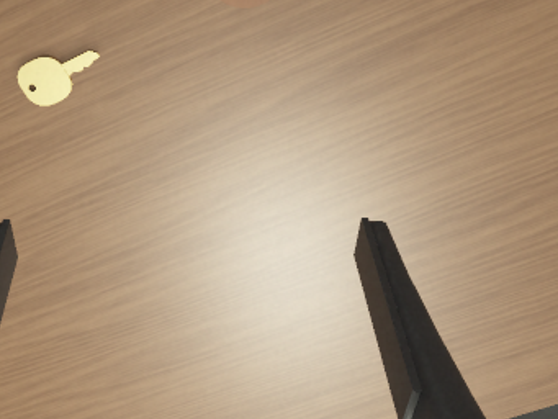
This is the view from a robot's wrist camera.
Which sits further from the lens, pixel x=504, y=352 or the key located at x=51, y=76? pixel x=504, y=352
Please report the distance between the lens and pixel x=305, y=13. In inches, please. 12.9 in
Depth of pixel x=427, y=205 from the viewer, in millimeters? 398 mm
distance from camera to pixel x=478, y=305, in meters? 0.445 m
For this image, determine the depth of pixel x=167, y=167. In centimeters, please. 36.6 cm
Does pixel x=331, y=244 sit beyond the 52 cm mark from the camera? no
